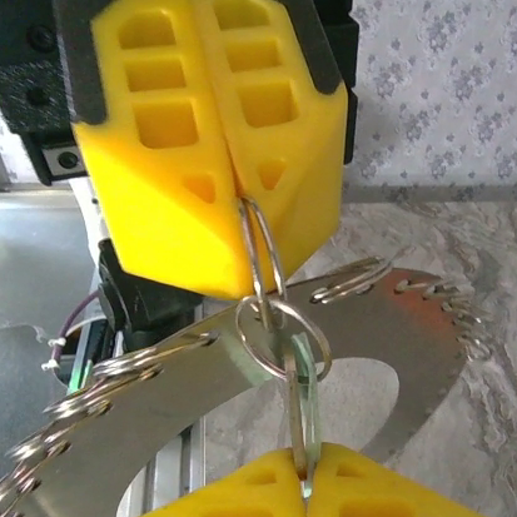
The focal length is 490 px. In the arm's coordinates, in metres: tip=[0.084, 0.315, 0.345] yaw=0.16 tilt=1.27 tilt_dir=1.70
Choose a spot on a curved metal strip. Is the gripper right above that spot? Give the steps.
Curved metal strip: at (404, 322)
Spot straight below the gripper: (305, 476)
Offset right in the picture ≈ 0.026 m
Offset up in the picture ≈ 0.039 m
Picture right, in the arm's axes = (cos(yaw), sin(yaw)) = (cos(0.16), sin(0.16)) = (0.987, 0.159)
Picture up, in the arm's axes = (-sin(yaw), cos(yaw)) = (-0.159, 0.987)
Move = offset right * picture right + offset up * picture up = 0.026 * (0.987, 0.159) + 0.039 * (-0.159, 0.987) = (0.019, 0.043) m
Goal = tip + move = (0.084, 0.315) + (0.019, 0.043) = (0.103, 0.358) m
Length of the move = sqrt(0.019^2 + 0.043^2) = 0.047 m
Lined up (within 0.02 m)? 0.047 >= 0.02, so no
